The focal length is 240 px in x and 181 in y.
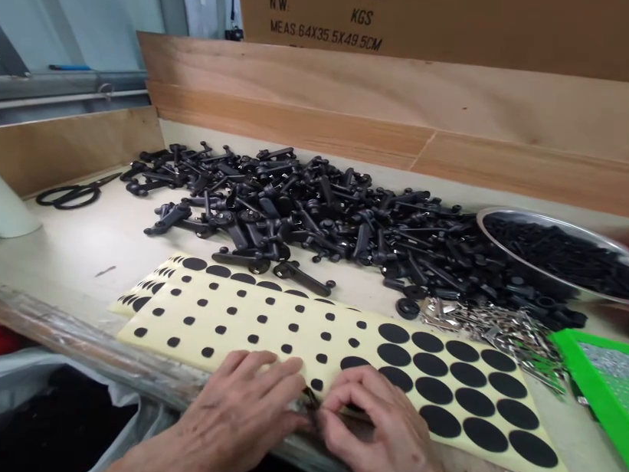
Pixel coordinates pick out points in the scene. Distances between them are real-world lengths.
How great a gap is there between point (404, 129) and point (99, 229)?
65.0cm

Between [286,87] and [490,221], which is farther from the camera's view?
[490,221]

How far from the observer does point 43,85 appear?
39.7 cm

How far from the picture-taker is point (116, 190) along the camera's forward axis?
46.7cm

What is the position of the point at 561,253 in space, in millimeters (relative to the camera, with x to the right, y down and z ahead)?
(472, 40, 548)

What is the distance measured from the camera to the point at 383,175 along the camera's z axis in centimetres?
58.0

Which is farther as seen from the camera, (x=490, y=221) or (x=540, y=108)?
(x=490, y=221)

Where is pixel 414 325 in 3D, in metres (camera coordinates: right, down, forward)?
(0.133, 0.163, 0.370)

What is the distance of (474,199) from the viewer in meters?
0.605

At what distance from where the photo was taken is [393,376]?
0.304 meters

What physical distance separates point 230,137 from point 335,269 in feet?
1.738

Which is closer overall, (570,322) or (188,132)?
(570,322)

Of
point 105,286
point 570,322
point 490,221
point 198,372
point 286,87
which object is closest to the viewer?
point 198,372

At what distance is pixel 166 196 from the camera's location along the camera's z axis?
50.2cm

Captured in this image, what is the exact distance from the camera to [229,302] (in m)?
0.321

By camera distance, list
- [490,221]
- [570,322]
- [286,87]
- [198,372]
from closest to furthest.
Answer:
[198,372], [570,322], [286,87], [490,221]

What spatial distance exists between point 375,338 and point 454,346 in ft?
0.340

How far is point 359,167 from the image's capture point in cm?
57.4

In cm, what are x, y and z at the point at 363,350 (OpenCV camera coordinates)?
(5.5, 18.3, 31.6)

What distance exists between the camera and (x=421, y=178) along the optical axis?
0.577 metres

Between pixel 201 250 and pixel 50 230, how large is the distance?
10.66 inches

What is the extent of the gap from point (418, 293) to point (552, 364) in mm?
181

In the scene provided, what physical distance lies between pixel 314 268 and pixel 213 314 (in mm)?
182
